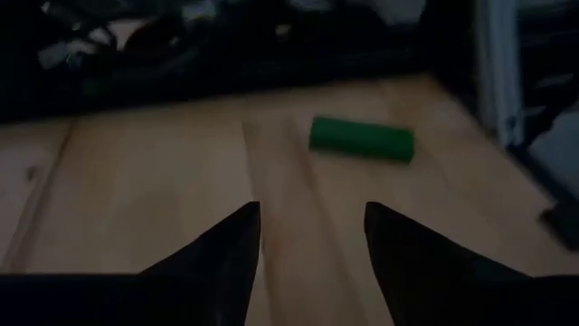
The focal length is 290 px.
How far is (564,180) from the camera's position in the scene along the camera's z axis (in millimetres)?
201

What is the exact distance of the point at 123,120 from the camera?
0.813ft

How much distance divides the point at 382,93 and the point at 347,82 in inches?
1.36

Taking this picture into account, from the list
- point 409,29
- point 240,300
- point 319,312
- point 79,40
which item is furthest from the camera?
point 409,29

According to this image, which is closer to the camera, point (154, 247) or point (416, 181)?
point (154, 247)

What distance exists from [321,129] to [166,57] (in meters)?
0.165

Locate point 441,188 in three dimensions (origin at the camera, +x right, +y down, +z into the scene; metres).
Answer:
(0.102, 0.016, 0.198)

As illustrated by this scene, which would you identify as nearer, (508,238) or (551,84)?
(508,238)

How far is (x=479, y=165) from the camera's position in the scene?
0.212 m

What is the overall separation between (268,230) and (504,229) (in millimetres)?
144

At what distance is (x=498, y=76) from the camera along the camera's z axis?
0.743 feet

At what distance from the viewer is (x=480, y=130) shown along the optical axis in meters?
0.237

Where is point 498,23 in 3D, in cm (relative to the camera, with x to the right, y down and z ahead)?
(15.7, -10.8, 22.0)

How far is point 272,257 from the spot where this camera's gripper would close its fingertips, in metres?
0.069

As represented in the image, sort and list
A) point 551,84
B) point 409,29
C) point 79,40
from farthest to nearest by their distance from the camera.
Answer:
point 551,84 > point 409,29 > point 79,40

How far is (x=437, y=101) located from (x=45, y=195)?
31.6 centimetres

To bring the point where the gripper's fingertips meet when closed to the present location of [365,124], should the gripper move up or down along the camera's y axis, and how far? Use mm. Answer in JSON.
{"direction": "up", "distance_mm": 50}

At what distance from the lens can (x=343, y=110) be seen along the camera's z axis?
0.835ft

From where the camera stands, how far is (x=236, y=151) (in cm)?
22.3

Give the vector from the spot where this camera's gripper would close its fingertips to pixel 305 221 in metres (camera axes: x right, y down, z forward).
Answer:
(-0.002, 0.015, 0.073)

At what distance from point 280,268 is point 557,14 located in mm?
423

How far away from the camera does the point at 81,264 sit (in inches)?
6.47

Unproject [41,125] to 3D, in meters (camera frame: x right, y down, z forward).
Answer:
(-0.212, -0.034, 0.245)

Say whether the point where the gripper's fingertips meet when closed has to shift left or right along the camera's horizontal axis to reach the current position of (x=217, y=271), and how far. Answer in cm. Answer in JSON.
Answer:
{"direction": "left", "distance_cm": 2.5}

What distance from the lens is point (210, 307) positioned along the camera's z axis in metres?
0.056

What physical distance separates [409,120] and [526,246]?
12.0cm

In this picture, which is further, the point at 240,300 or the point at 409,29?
the point at 409,29
